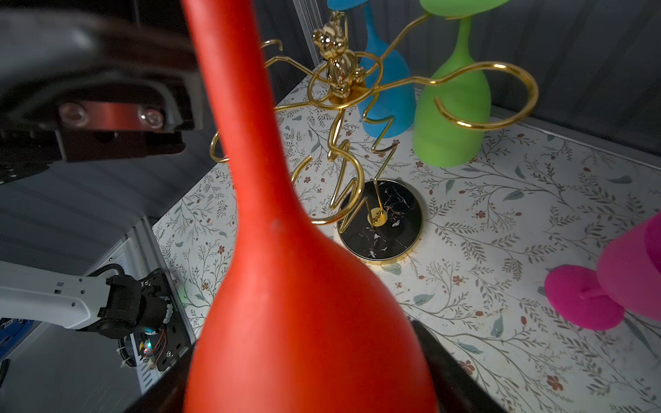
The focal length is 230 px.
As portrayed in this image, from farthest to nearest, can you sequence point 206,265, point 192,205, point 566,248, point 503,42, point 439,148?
point 192,205
point 206,265
point 503,42
point 566,248
point 439,148

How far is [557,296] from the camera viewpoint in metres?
0.309

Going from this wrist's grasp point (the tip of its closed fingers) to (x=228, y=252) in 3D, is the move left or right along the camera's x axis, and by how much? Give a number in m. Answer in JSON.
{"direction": "left", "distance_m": 0.203}

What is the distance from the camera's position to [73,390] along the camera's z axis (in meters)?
0.494

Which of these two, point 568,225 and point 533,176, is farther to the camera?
point 533,176

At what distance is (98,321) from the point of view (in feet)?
1.229

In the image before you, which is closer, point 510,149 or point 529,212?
point 529,212

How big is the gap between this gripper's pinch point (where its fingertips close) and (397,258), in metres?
0.324

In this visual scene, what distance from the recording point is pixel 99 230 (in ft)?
2.057

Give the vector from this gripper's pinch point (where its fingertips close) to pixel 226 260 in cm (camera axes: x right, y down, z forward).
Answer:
(-20.5, 7.3, 42.4)

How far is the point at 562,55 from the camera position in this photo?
1.193 ft

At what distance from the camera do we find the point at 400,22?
522mm

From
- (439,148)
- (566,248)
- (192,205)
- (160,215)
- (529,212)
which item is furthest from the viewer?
(160,215)

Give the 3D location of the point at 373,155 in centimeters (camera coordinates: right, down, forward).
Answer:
(12.3, -9.7, 51.6)

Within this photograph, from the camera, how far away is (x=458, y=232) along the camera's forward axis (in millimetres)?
387

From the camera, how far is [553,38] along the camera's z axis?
357 millimetres

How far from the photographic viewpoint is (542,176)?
38.4 centimetres

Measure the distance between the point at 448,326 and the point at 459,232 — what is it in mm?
140

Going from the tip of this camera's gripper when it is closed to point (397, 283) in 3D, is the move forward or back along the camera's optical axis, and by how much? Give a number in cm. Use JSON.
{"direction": "forward", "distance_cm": 28.8}

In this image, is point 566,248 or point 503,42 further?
point 503,42

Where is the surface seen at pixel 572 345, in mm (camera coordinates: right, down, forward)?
(314, 167, 286)

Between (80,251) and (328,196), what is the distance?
685 mm

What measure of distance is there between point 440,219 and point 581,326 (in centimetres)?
20.2

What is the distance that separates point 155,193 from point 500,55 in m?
0.878

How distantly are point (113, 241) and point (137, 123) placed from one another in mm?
787

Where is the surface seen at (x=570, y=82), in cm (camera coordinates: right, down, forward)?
(41.4, -18.2, 38.0)

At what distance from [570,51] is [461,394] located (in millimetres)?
528
